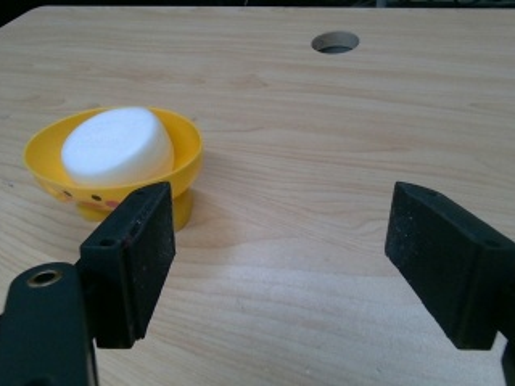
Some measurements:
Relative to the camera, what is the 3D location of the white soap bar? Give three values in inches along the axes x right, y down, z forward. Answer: (-3.1, -0.9, 7.9)
